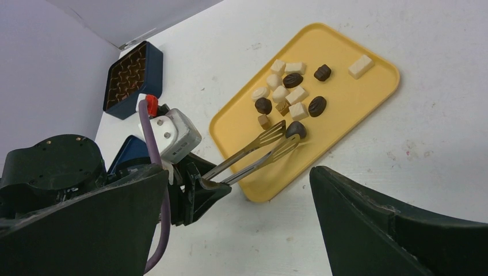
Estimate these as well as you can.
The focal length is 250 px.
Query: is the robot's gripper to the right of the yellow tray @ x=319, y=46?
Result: no
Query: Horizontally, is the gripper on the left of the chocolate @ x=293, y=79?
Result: yes
